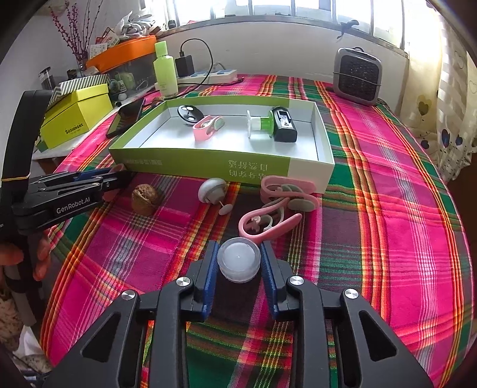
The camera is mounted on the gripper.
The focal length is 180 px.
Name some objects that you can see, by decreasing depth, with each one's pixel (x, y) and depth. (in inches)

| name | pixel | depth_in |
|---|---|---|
| white power strip | [221, 76] | 15.9 |
| green plastic bottle | [164, 66] | 12.7 |
| black smartphone | [128, 114] | 12.6 |
| gray space heater | [357, 73] | 10.6 |
| black computer mouse | [191, 115] | 9.7 |
| green and white box | [160, 142] | 9.2 |
| pink clip | [204, 129] | 8.4 |
| brown walnut | [145, 198] | 5.7 |
| gray mushroom-shaped object | [212, 191] | 5.6 |
| pink clip | [267, 195] | 5.6 |
| pink clip | [248, 220] | 5.1 |

